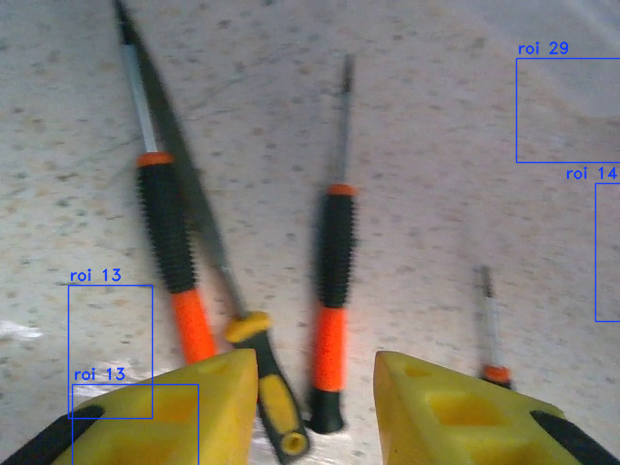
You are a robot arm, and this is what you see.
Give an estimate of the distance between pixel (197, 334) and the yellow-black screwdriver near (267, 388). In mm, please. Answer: approximately 32 mm
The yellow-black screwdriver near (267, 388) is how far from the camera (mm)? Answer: approximately 135 mm
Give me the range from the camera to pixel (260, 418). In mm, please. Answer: approximately 138 mm
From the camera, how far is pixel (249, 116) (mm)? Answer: approximately 138 mm
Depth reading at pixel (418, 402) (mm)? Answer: approximately 65 mm
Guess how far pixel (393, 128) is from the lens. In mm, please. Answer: approximately 156 mm
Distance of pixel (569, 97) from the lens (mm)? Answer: approximately 183 mm
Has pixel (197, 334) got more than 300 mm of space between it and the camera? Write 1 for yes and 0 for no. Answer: 0
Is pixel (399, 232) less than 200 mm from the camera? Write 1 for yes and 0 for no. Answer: 1
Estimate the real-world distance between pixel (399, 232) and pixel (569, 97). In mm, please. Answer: approximately 113 mm
